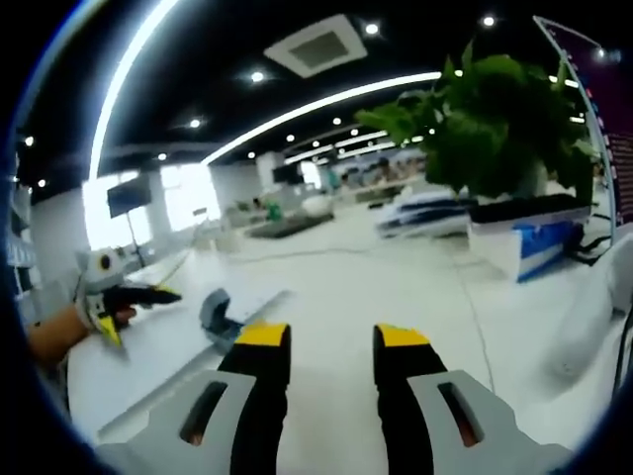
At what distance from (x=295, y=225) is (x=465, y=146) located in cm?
57.6

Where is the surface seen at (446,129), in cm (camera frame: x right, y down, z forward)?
(13.3, -11.5, 18.8)

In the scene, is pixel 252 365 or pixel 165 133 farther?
pixel 165 133

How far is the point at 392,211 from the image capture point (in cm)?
51.9

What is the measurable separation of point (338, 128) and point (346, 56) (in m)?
2.830

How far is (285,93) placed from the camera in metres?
3.052

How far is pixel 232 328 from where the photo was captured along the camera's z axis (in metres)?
0.149

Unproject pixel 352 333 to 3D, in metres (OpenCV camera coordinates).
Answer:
(0.020, 0.081, 0.151)

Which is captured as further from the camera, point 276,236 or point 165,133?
point 165,133

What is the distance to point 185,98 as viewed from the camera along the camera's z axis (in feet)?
7.015

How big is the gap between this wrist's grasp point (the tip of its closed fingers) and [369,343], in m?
0.033

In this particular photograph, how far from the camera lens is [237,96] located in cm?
270.2

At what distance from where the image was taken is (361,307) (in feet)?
0.611

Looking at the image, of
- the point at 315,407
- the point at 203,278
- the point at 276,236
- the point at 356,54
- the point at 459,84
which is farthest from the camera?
the point at 356,54

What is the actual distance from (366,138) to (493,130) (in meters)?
5.194

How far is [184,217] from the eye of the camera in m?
3.930

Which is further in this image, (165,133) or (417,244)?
(165,133)

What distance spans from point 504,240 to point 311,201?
0.655 meters

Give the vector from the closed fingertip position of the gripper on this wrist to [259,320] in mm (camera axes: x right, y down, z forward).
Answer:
(-83, 38, 71)

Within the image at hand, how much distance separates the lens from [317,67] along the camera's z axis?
7.197 ft

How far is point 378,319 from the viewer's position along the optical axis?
0.530 ft

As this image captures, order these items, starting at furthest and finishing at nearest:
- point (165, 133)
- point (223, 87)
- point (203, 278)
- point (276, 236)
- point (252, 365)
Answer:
point (165, 133)
point (223, 87)
point (276, 236)
point (203, 278)
point (252, 365)

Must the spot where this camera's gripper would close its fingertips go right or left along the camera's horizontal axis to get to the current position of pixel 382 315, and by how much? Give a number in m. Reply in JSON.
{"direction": "right", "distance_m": 0.035}

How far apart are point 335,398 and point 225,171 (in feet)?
19.525

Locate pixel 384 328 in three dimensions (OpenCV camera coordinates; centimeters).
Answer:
(2.9, 5.0, 9.8)

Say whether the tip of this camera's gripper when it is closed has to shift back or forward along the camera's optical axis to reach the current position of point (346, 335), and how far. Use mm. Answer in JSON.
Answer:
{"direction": "forward", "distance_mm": 22}

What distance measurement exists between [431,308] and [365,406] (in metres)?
0.100
